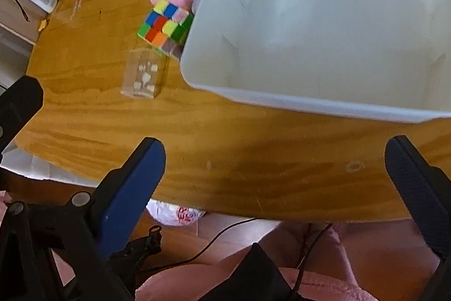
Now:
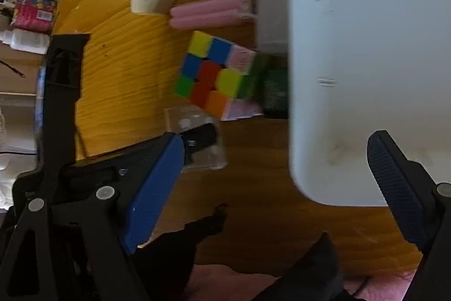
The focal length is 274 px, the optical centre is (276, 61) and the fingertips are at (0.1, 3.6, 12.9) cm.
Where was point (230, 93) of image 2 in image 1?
[168, 34]
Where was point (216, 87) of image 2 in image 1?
[161, 30]
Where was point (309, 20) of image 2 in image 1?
out of view
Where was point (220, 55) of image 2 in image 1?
[170, 13]
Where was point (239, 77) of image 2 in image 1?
[176, 26]
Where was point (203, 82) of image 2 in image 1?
[155, 27]
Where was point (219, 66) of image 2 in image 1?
[167, 18]
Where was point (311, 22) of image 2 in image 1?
out of view
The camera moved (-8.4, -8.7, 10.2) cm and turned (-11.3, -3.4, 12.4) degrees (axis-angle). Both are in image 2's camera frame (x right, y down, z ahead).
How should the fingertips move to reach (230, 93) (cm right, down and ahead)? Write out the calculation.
In image 1: (168, 34)
Lens distortion: small
With the camera's turn undone = (168, 34) rotated by (11.3, 3.4, -12.4) degrees = (174, 2)
Shift in y = 2 - 93 = -91 px
Pixels from centre = 2 - 61 = -59 px
Depth = (focal length × move down - pixels from centre × move ahead) / shift = (274 × (-8.7) - (-59) × 10.2) / (-91) = (-2383.8 - (-601.8)) / (-91) = -1782 / (-91) = 19.6 cm
Right of the camera = (x - centre x) × depth / focal length = (230 - 276) × 19.6 / 274 = -3.3 cm
Down from the camera = (y - centre y) × depth / focal length = (93 - 61) × 19.6 / 274 = 2.3 cm
Offset = (right, down, depth) - fingertips = (-3.3, 2.3, 19.6) - (0.1, 3.6, 12.9) = (-3.4, -1.3, 6.7) cm
Between the fingers? no
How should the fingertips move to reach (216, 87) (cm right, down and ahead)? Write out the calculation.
In image 1: (161, 30)
Lens distortion: small
With the camera's turn undone = (161, 30) rotated by (11.3, 3.4, -12.4) degrees = (166, 0)
Shift in y = 0 - 87 = -87 px
Pixels from centre = 0 - 61 = -61 px
Depth = (focal length × move down - pixels from centre × move ahead) / shift = (274 × (-8.7) - (-61) × 10.2) / (-87) = (-2383.8 - (-622.2)) / (-87) = -1761.6 / (-87) = 20.2 cm
Right of the camera = (x - centre x) × depth / focal length = (216 - 276) × 20.2 / 274 = -4.4 cm
Down from the camera = (y - centre y) × depth / focal length = (87 - 61) × 20.2 / 274 = 1.9 cm
Offset = (right, down, depth) - fingertips = (-4.4, 1.9, 20.2) - (0.1, 3.6, 12.9) = (-4.5, -1.7, 7.3) cm
Between the fingers? no
